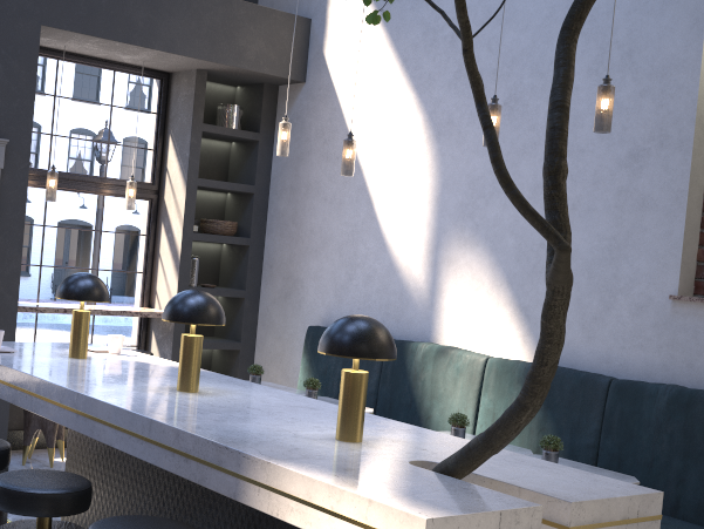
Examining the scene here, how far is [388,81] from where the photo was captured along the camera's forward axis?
7504 millimetres

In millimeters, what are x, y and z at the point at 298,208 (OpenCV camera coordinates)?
(-427, -443, 8188)

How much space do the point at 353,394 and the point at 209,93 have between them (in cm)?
554

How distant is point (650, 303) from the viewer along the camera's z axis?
5.82 metres

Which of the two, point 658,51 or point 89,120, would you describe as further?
point 89,120

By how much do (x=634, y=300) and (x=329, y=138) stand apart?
292cm

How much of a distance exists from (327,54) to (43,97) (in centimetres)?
218

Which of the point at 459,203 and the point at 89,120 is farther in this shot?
the point at 89,120

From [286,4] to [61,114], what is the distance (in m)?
2.08

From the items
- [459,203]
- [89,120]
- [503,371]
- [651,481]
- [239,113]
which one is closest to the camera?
[651,481]

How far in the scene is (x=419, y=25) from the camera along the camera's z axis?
730 centimetres

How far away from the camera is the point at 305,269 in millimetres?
8070

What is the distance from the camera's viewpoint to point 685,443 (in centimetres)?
540

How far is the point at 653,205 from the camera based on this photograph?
5.85m

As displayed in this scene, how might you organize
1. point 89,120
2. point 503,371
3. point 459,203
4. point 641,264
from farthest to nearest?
point 89,120 → point 459,203 → point 503,371 → point 641,264

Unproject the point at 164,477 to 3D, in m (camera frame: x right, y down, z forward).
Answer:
(-0.76, 0.87, 4.16)

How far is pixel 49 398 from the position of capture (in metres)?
4.07

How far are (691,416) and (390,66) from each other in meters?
3.35

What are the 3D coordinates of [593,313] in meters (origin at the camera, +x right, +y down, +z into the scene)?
(1.37, 0.28, 6.09)

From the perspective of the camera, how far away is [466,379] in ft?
21.4

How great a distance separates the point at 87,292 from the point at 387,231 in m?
2.99

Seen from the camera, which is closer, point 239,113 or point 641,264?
point 641,264

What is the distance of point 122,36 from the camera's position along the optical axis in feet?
23.4
